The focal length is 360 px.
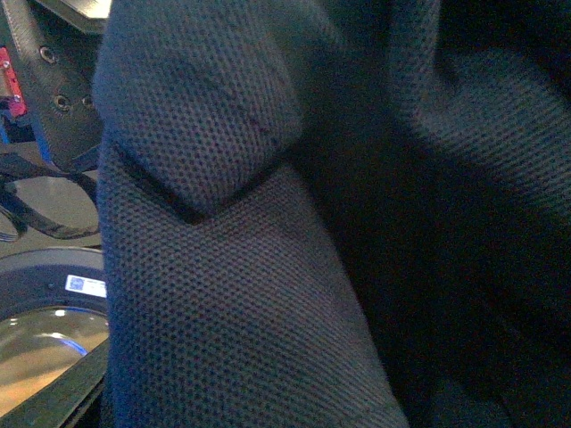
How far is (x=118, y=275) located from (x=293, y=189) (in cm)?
3.4

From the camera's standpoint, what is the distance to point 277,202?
2.55 inches

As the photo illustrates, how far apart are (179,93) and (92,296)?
625 mm

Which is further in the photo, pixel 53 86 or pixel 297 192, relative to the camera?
pixel 53 86

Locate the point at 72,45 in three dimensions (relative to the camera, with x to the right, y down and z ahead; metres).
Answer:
(-0.063, -0.052, 0.105)

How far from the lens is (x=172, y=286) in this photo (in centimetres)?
5.7

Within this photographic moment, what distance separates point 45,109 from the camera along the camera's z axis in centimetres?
10.1

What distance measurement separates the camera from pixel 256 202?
0.206 ft

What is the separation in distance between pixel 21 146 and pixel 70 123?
0.078ft

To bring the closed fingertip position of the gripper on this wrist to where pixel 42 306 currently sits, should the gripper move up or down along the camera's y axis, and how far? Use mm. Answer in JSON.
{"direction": "down", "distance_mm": 117}

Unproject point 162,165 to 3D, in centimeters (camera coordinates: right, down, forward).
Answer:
(-1.9, -0.8, 5.4)

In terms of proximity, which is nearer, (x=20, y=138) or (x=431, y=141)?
(x=431, y=141)

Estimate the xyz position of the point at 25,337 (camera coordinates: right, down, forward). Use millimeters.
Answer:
(-401, 184, 542)

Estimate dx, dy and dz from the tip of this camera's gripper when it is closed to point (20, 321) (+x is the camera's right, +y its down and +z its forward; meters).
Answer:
(-0.418, 0.137, 0.443)

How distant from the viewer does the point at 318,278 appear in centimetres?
6.5

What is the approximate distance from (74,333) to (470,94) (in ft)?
2.18

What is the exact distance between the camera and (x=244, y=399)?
0.183 feet

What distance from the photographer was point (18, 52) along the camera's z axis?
0.313 feet

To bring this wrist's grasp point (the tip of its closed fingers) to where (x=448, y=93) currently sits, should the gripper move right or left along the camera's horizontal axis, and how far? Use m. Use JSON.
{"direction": "right", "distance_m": 0.018}

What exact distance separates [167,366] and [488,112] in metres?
0.07

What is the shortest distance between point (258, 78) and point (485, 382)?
83mm

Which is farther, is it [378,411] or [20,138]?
[20,138]

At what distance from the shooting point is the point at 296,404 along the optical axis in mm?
56

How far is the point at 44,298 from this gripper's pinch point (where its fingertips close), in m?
0.61

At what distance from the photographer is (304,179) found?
2.80 inches
